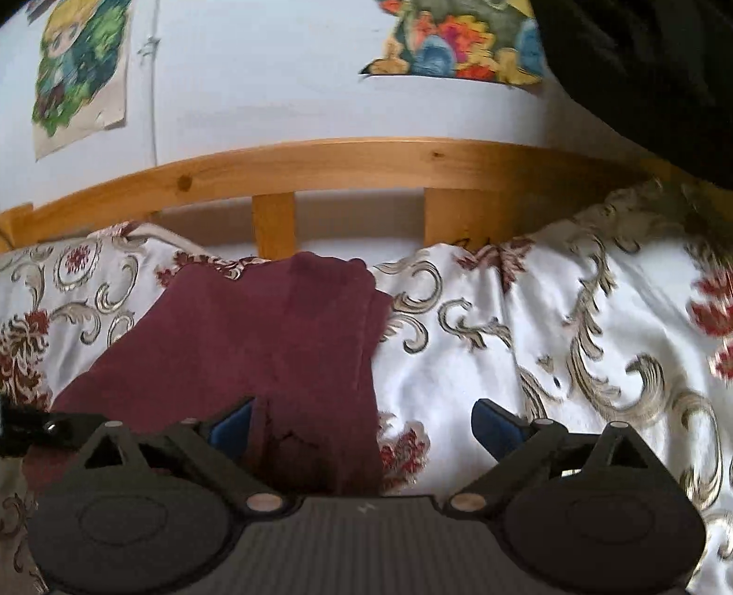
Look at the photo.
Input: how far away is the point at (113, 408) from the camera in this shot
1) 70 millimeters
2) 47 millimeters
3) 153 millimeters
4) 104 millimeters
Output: 3)
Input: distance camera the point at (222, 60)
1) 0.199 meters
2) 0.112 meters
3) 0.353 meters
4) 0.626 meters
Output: 3)
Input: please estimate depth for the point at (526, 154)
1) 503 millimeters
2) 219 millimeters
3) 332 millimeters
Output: 3)
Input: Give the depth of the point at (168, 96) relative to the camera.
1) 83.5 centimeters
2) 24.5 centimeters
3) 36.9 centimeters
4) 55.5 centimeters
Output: 3)
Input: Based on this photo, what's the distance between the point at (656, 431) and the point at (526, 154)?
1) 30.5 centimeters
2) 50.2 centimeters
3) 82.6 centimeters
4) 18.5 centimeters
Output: 1)
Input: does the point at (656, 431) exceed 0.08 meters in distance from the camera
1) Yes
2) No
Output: 1)
